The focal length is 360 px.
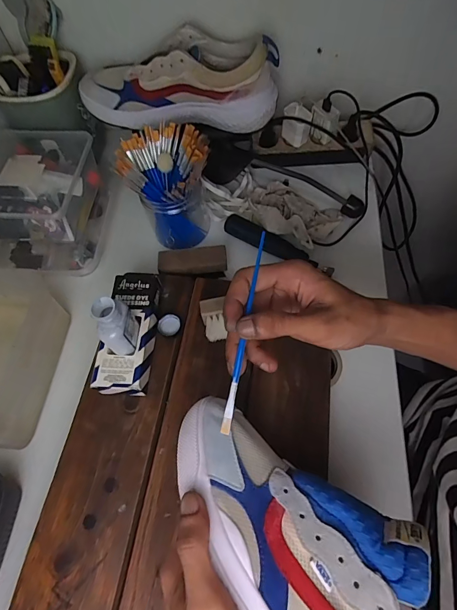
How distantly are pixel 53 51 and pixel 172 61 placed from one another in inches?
7.68

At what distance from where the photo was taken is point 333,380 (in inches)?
17.61

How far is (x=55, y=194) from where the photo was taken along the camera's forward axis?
532mm

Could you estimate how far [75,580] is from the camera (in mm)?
343

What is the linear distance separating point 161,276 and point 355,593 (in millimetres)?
379

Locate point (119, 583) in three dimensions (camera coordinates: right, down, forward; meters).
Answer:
(-0.102, 0.261, 0.342)

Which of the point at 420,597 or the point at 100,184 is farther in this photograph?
the point at 100,184

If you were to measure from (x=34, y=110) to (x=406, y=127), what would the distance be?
64.2 cm

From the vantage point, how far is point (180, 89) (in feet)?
1.706

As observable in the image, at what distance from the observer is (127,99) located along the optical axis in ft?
1.762

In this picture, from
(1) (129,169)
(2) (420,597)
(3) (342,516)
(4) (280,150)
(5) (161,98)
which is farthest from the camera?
(4) (280,150)

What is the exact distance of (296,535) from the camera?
254mm

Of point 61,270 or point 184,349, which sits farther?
point 61,270

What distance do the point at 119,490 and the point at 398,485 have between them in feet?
1.042

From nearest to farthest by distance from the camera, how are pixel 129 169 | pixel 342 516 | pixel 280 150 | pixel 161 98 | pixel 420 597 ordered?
pixel 420 597 → pixel 342 516 → pixel 129 169 → pixel 161 98 → pixel 280 150

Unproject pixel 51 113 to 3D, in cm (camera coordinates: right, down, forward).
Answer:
(-28.4, -30.8, 58.5)

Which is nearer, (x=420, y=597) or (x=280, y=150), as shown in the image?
(x=420, y=597)

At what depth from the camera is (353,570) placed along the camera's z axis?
0.242 meters

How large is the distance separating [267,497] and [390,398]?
24.6 cm

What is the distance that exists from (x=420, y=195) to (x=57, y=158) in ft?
2.651

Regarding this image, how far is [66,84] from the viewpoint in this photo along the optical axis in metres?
0.542

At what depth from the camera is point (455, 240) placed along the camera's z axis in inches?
38.34

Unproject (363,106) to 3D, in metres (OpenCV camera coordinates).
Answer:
(0.255, -0.374, 0.687)
